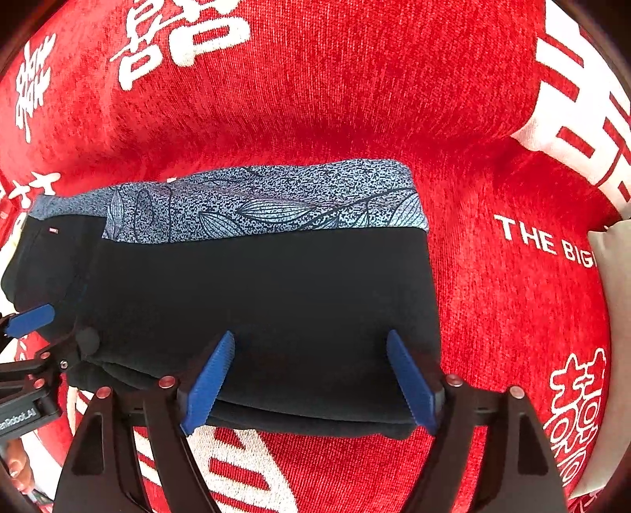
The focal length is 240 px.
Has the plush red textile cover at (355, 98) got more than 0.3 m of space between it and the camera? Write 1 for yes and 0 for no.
0
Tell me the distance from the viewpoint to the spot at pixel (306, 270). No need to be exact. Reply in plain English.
From the viewpoint of this photo, the spot at pixel (306, 270) is 0.12 m away.
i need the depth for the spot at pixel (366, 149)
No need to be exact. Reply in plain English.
In camera coordinates, the spot at pixel (366, 149) has a depth of 0.19 m.
